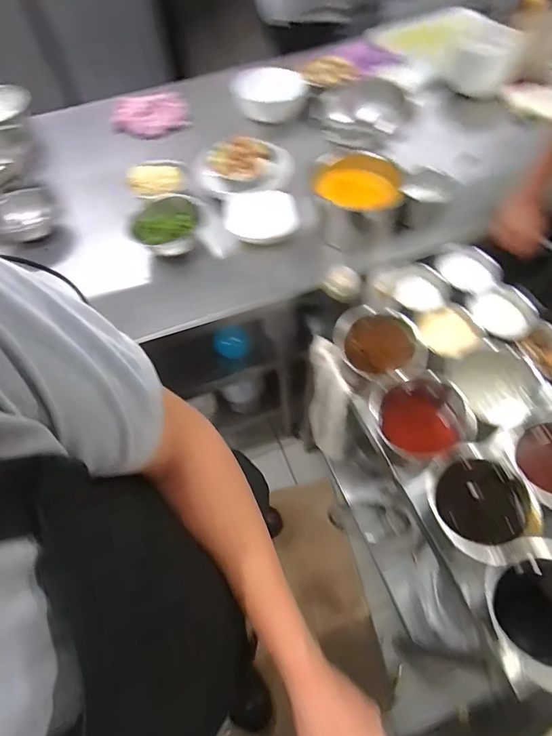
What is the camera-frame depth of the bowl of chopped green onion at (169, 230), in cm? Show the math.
Opposite edges: (128, 225), (199, 224)
Actual span across the line of sight ≈ 16.8 cm
Apparent span = √((199 − 128)² + (225 − 224)²) = 71 px
Focal length ≈ 420 px
Distance from the camera = focal length × actual span / apparent span = 420 × 16.8 / 71 = 99.4 cm
